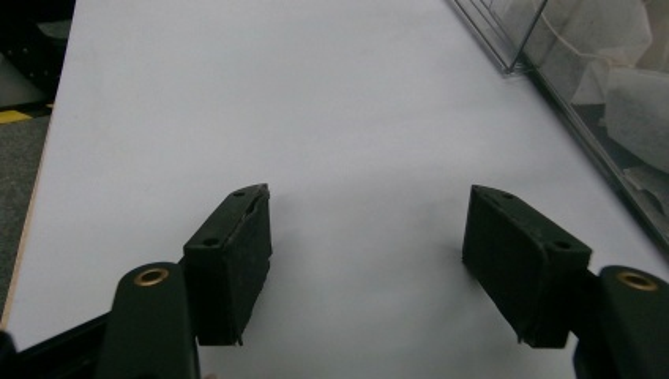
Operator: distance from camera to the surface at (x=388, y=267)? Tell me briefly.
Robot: About 10.7 cm from the camera.
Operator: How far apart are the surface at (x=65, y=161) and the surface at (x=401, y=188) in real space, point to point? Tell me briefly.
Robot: Roughly 12.8 cm.
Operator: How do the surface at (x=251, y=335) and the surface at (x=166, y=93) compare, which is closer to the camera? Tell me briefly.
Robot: Going with the surface at (x=251, y=335).
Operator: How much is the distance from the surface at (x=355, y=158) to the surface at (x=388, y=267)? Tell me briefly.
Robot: Roughly 4.3 cm in a straight line.
